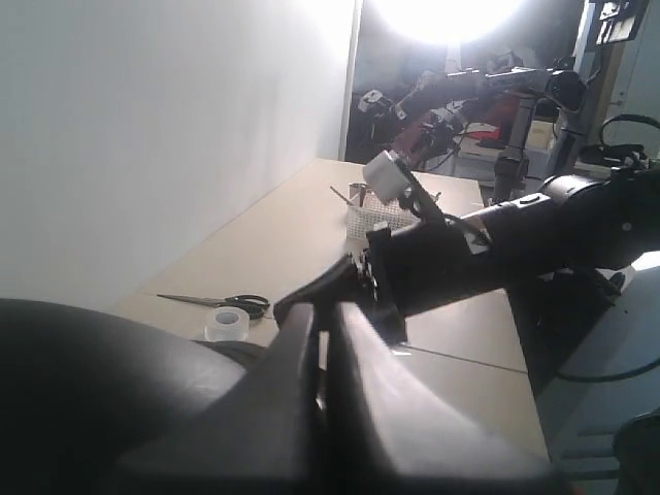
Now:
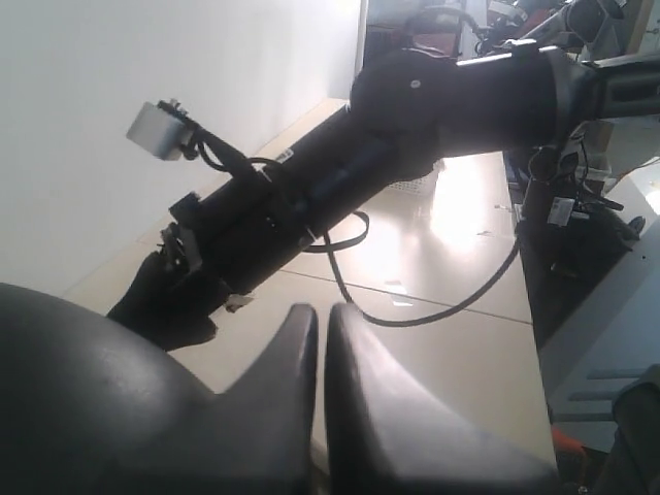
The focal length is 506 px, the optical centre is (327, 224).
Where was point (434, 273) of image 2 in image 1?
[430, 324]
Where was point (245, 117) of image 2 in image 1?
[242, 175]
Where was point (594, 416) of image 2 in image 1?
[588, 473]
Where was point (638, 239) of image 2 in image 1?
[620, 294]
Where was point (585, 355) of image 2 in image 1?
[575, 410]
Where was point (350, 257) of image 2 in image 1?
hidden
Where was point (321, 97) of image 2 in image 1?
[309, 157]
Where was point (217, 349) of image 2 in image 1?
hidden
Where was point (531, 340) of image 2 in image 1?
[527, 389]
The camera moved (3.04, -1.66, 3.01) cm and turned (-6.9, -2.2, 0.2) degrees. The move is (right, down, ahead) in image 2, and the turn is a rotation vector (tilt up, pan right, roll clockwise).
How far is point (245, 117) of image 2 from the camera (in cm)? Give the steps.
Match in image 1: (242, 175)
Lens distortion: small
Corrected for the turn = (242, 175) rotated by (6.9, 2.2, -0.2) degrees = (260, 113)
Disparity in x = 260 - 245 = 15 px
Pixels from centre = 260 - 327 = -67 px
Depth = (focal length · move right - pixels from centre · move ahead) / disparity = (506 · 3.04 - (-67) · 3.01) / 15 = (1538.24 - (-201.67)) / 15 = 1739.91 / 15 = 116.0 cm
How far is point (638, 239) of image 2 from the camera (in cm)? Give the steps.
Match in image 1: (620, 294)
Lens distortion: small
Corrected for the turn = (620, 294) rotated by (6.9, 2.2, -0.2) degrees = (644, 232)
Disparity in y = 232 - 239 = -7 px, too small to triangulate
Depth by eye ≈ 109.5 cm
